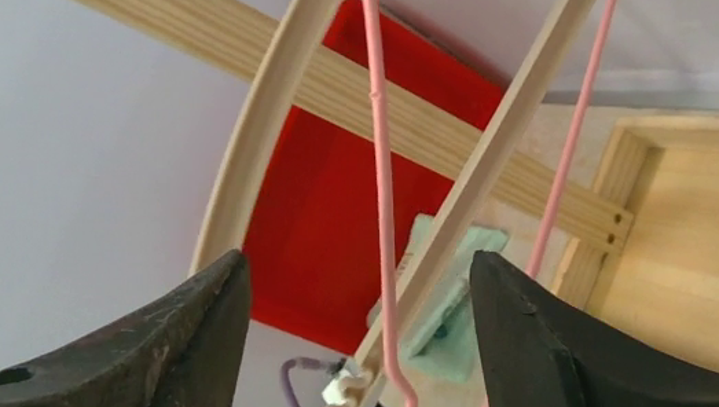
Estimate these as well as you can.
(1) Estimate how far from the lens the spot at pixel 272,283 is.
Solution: about 82.2 centimetres
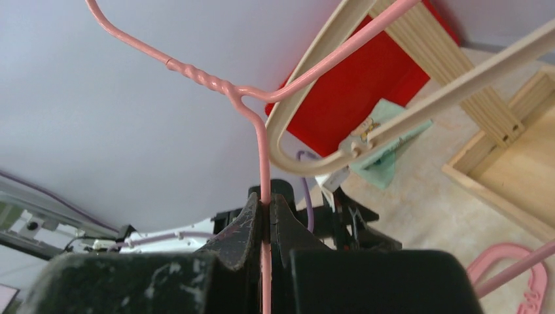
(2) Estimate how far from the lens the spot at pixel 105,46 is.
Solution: about 61.6 centimetres
